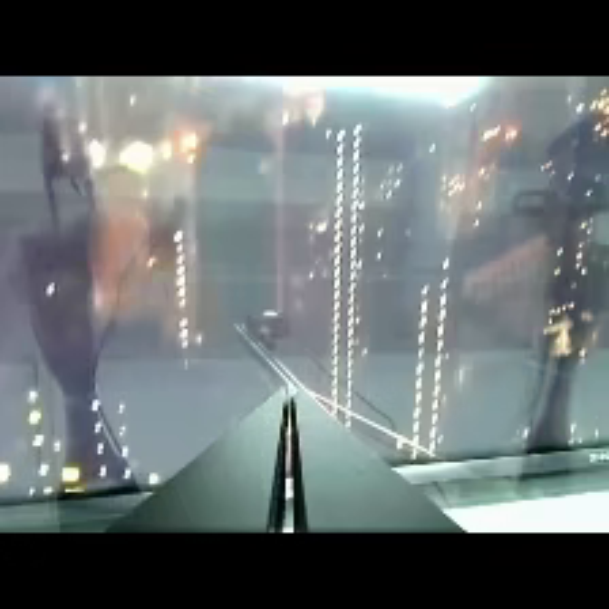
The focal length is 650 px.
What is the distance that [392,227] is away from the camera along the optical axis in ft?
1.170

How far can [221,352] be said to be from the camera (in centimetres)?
34.6

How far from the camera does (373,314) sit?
14.41 inches

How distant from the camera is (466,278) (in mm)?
378

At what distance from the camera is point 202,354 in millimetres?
343

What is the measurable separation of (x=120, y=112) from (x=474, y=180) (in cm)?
19.2

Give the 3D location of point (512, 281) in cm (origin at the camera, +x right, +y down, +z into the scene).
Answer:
(13.6, -2.0, 38.8)

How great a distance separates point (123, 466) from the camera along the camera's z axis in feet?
1.133

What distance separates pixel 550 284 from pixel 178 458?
243 mm

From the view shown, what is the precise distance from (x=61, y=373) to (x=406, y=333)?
0.620ft

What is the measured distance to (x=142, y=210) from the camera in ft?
1.037

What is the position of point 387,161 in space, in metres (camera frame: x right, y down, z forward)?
(0.055, -0.081, 0.346)

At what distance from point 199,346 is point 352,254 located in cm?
9.5

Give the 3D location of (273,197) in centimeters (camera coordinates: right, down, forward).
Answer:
(-0.5, -6.0, 33.3)

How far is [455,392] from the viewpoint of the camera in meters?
0.396

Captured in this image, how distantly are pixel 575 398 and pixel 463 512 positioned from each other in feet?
0.341

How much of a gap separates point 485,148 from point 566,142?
0.175 feet

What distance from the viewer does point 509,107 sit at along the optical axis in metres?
0.358
